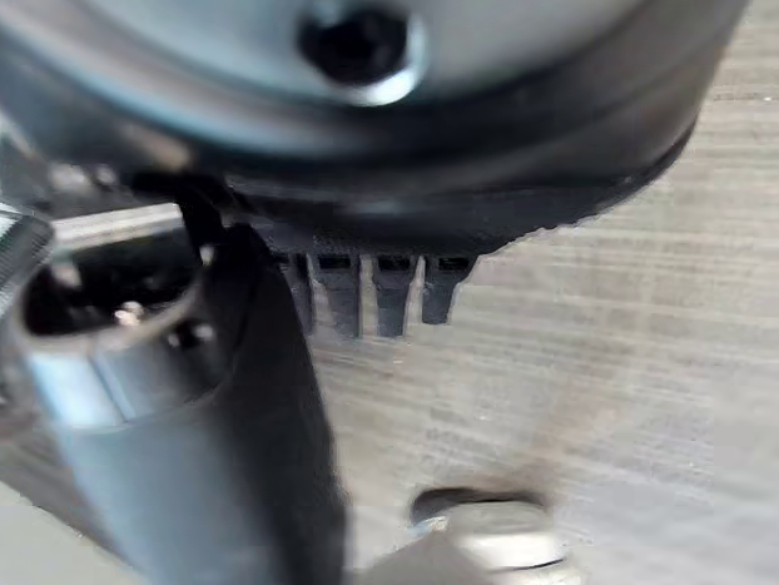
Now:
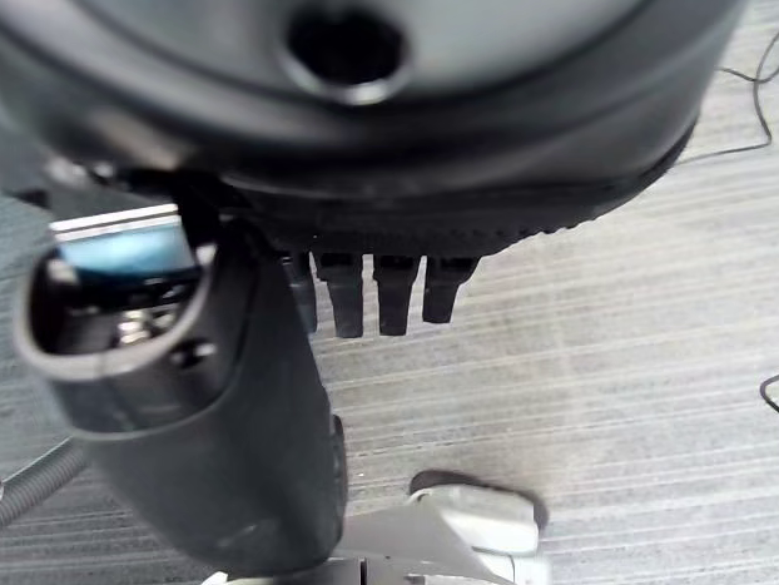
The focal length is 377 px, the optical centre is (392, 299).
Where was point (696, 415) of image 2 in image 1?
[749, 397]
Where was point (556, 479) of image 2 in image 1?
[563, 403]
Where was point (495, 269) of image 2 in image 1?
hidden
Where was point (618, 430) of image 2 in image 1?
[649, 382]
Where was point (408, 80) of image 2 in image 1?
moved
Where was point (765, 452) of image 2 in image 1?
out of view
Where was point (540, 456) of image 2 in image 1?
[555, 379]
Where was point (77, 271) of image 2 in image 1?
moved
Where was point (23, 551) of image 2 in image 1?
hidden
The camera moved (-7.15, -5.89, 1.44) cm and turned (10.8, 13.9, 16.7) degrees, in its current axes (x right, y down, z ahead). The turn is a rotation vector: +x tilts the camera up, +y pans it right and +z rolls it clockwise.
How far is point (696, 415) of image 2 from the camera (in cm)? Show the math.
Match in image 1: (749, 397)
Lens distortion: small
Without the rotation = (749, 397) rotated by (-10.8, -13.9, -16.7) degrees = (635, 369)
Shift in x = 635 − 696 = -61 px
Pixels from centre = 635 − 392 = 243 px
Depth = (focal length × move right − pixels from centre × move ahead) / shift = (377 × (-7.15) − 243 × 1.44) / (-61) = (-2695.55 − 349.92) / (-61) = -3045.47 / (-61) = 49.9 cm
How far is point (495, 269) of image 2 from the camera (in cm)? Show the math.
Match in image 1: hidden, so can't triangulate
Depth by eye ≈ 60.8 cm
